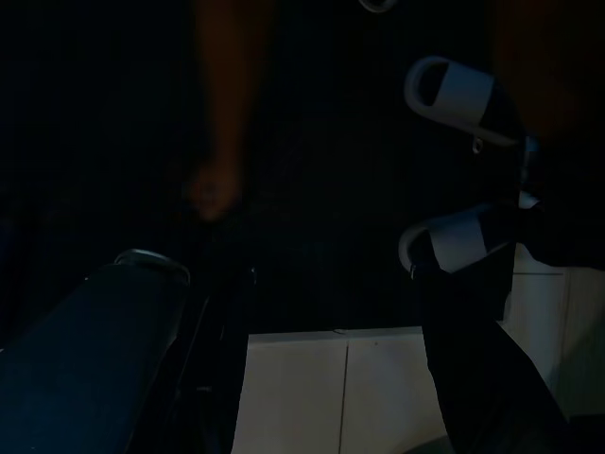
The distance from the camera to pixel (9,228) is 556 mm.
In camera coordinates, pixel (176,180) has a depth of 609 mm.
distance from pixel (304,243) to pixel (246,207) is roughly 121 mm
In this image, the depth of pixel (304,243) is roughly 672 mm.
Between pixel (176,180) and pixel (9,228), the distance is 247 mm.
